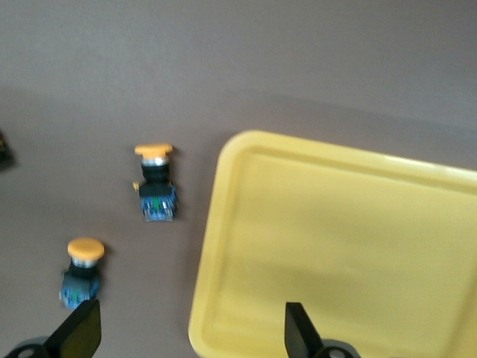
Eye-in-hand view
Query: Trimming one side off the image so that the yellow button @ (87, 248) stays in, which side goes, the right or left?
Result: right
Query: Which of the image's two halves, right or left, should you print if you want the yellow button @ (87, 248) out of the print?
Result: right
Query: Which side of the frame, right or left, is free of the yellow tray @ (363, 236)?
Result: left
